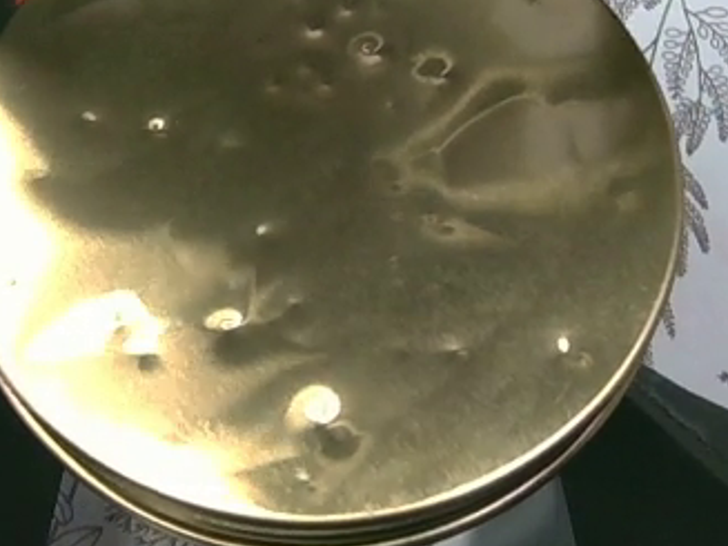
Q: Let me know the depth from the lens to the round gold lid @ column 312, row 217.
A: The depth is 9.3 centimetres.
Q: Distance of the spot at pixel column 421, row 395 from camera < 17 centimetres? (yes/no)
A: Yes.
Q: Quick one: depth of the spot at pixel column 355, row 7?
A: It's roughly 10.3 centimetres from the lens.
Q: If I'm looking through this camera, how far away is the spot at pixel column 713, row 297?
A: I'd say 16.4 centimetres.
